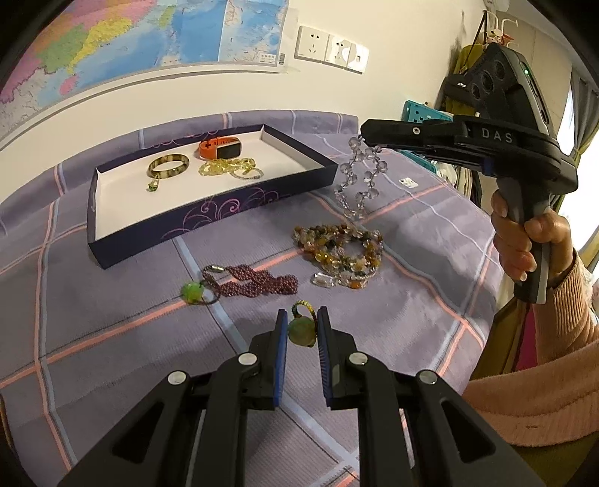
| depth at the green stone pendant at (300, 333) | 4.8 inches |
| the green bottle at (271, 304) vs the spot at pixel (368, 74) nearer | not in the image |
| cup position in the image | cup not found |
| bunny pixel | not in the image |
